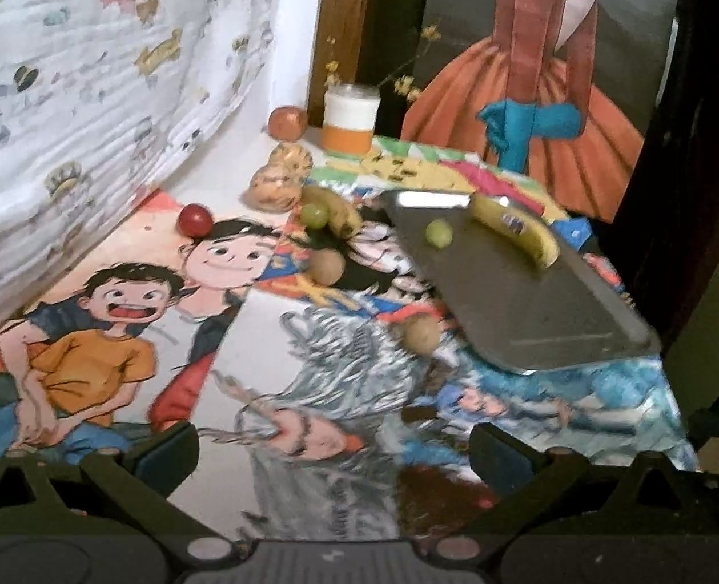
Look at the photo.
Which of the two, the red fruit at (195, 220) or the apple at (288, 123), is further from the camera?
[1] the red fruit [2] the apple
[2]
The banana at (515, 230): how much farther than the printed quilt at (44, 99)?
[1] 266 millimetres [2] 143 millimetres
[1]
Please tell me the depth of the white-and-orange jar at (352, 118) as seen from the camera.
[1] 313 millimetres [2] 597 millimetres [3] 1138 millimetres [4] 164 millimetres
[2]
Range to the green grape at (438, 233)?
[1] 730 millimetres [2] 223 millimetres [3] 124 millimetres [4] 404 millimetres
[4]
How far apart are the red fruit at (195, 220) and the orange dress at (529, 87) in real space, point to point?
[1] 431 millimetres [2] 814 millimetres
[2]
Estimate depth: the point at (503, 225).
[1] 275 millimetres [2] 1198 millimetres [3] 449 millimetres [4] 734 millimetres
[3]
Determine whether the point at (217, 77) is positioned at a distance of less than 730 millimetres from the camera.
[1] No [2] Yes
[2]
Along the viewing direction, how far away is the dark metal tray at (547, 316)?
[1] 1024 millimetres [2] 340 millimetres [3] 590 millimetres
[2]
